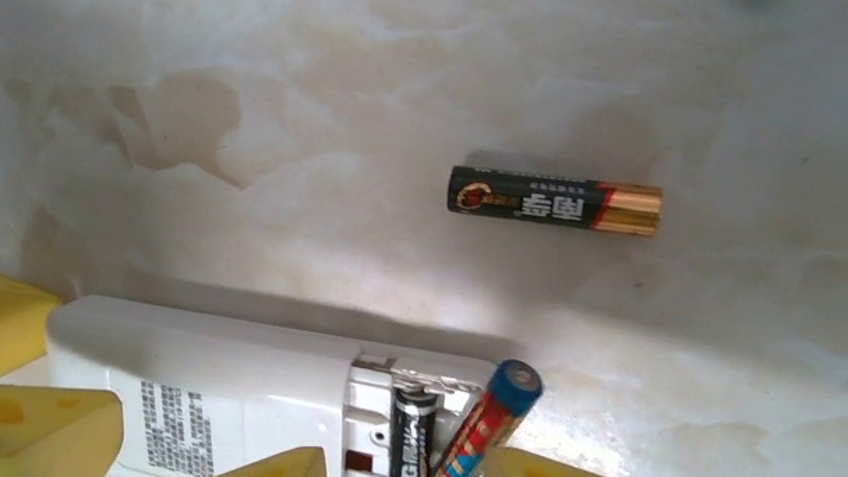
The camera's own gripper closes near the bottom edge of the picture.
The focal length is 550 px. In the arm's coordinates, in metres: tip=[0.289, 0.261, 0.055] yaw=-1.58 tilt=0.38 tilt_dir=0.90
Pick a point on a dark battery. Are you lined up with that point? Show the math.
Dark battery: pixel (416, 407)
Where the gripper would land: (450, 390)
Error right in the image ≈ -0.008 m
Error up in the image ≈ -0.005 m
Image right, in the arm's axes = (cos(yaw), sin(yaw)) = (cos(-1.58), sin(-1.58)) = (-0.009, -1.000)
Image up, in the arm's axes = (-sin(yaw), cos(yaw)) = (1.000, -0.009)
Move = error right × image right + error up × image up = -0.008 × (-0.009, -1.000) + (-0.005) × (1.000, -0.009) = (-0.005, 0.008) m
New position = tip + move = (0.289, 0.261) + (-0.005, 0.008) = (0.284, 0.269) m
Length of the move = √((-0.005)² + 0.008²) = 0.009 m
Lined up (within 0.02 m)? 0.009 < 0.02, so yes
